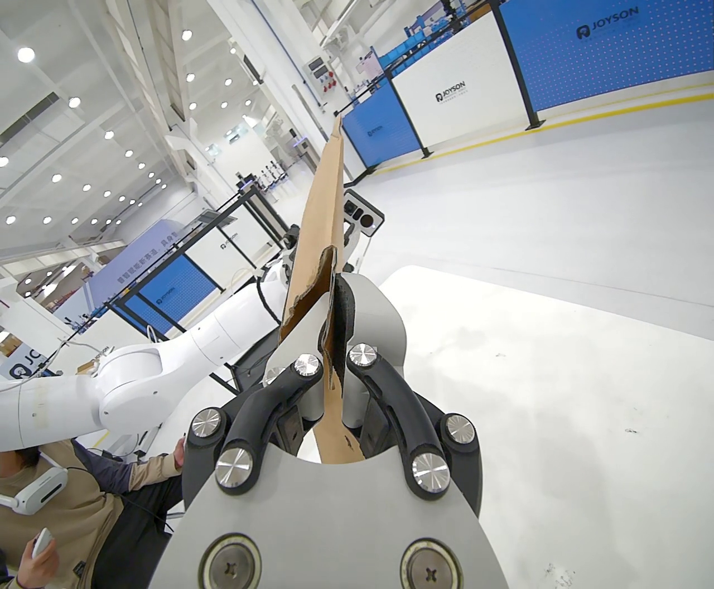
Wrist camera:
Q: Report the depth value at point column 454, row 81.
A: about 2.36 m
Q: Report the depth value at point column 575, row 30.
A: about 1.49 m
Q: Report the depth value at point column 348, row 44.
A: about 4.11 m
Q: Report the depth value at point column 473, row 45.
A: about 2.03 m
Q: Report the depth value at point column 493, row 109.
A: about 2.31 m
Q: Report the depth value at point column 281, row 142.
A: about 5.05 m
